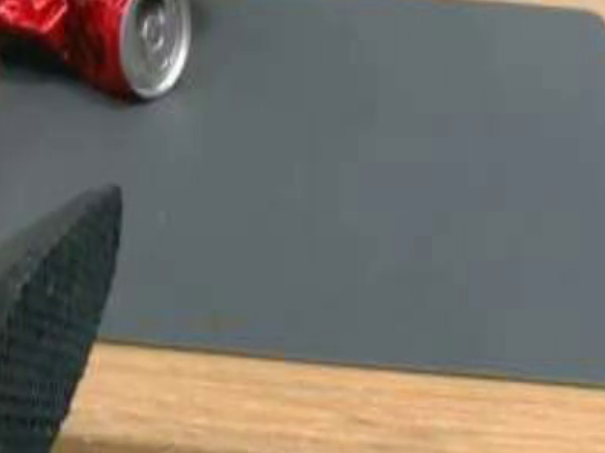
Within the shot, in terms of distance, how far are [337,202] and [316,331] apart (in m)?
0.081

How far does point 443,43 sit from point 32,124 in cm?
27.7

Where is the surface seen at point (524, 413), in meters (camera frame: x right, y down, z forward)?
(0.075, 0.048, 0.249)

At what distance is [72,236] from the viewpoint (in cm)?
10.4

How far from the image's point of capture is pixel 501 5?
599mm

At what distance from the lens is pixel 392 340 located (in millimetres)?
275

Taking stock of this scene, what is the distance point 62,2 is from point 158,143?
0.302 feet

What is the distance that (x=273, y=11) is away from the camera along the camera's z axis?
1.821 ft

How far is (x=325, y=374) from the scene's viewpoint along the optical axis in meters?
0.260

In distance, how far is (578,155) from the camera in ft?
1.308

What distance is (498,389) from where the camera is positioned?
25.7cm

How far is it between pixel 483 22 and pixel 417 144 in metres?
0.200

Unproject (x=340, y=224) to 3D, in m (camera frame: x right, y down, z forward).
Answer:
(0.018, -0.001, 0.335)

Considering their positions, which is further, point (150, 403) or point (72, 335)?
point (150, 403)

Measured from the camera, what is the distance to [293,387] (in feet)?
0.839

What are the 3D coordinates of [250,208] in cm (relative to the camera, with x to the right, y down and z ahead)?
(-2.3, -0.6, 34.1)

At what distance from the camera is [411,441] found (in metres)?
0.238

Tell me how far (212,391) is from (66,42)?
233mm

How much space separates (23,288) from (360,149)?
1.014 feet
